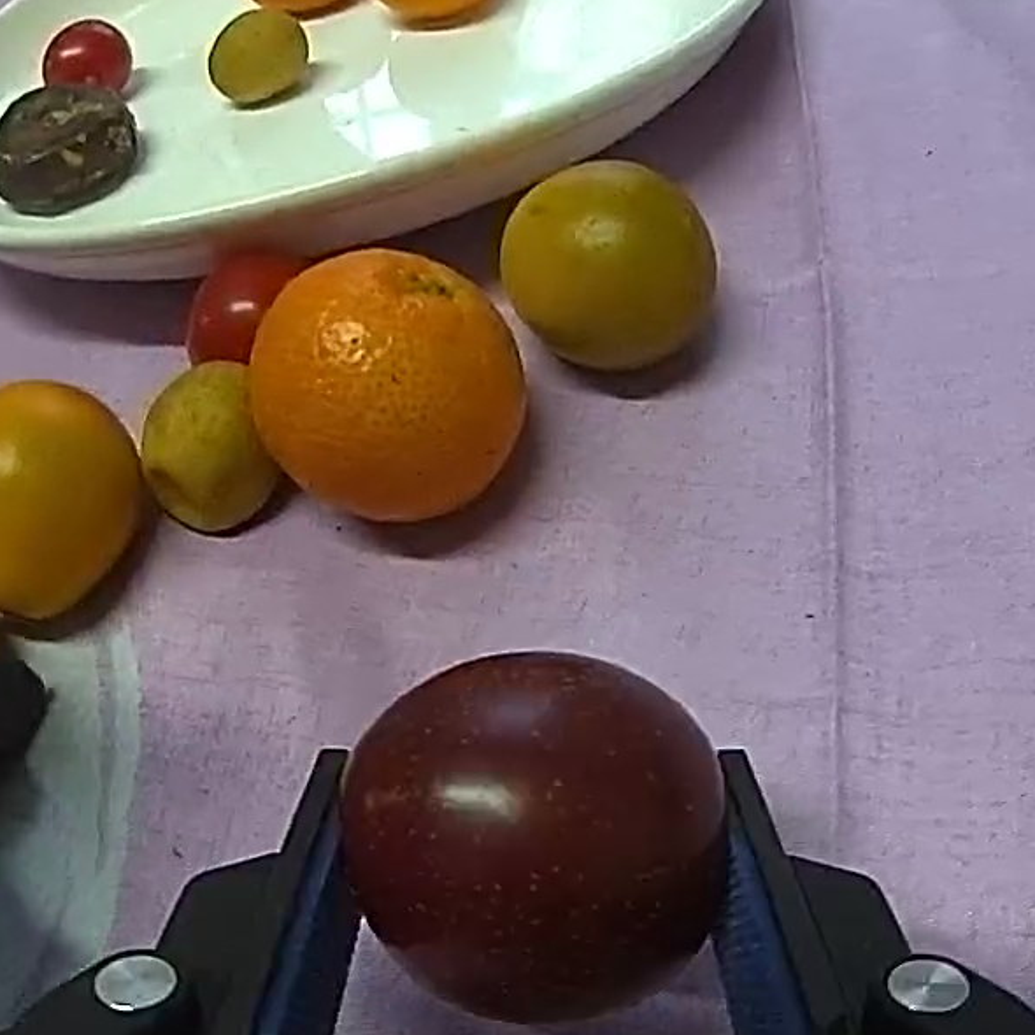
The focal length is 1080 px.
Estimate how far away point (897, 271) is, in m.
0.200
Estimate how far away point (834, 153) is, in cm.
22.6
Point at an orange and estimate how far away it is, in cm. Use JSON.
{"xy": [388, 393], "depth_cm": 15.9}
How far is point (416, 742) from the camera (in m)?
0.101
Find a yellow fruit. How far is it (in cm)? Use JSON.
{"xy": [602, 249], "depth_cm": 17.8}
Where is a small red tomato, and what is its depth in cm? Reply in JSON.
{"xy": [242, 281], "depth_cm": 19.6}
